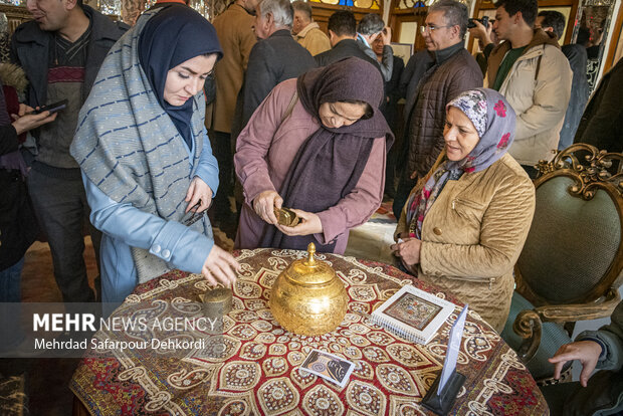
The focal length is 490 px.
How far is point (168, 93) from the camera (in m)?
1.57
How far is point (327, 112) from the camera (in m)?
1.91
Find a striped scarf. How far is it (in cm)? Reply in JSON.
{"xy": [138, 144], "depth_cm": 155.2}
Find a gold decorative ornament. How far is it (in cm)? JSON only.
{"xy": [308, 296], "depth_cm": 133.1}
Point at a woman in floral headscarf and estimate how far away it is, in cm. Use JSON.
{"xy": [471, 209], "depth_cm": 191.2}
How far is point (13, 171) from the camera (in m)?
2.08
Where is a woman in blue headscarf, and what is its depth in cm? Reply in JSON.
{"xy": [152, 154], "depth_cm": 156.8}
